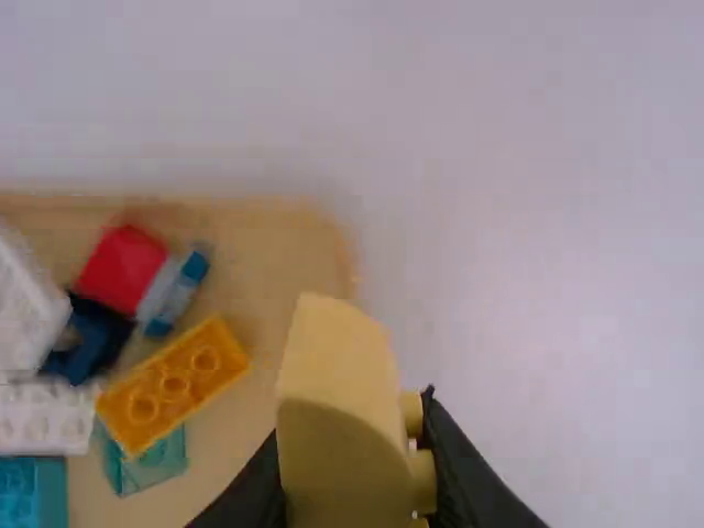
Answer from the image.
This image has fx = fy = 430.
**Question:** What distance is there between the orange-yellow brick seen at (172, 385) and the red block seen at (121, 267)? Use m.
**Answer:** 0.058

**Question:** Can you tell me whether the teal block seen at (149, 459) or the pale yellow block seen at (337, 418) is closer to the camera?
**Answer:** pale yellow block

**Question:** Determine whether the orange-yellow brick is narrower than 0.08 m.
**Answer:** yes

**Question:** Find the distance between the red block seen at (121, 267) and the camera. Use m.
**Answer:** 0.194

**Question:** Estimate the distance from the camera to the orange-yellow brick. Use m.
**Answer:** 0.197

